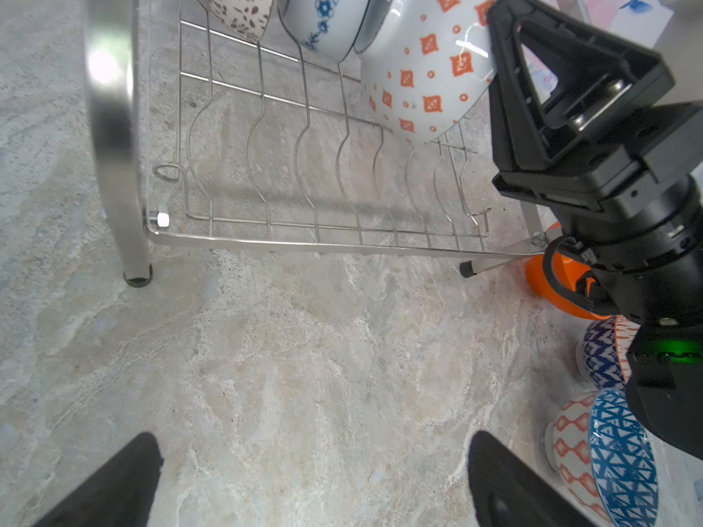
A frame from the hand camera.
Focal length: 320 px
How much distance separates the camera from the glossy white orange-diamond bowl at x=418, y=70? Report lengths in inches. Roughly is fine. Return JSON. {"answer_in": 7}
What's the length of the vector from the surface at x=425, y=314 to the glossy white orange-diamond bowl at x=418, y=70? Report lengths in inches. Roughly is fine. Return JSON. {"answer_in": 8}
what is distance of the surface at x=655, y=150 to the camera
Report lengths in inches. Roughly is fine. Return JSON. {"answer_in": 6}
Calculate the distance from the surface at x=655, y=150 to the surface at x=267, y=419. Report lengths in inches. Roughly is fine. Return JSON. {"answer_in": 10}
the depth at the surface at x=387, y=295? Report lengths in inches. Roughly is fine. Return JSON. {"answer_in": 12}
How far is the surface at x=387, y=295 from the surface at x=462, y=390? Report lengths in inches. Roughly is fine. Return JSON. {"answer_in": 4}
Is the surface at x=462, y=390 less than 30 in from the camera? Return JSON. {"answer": true}
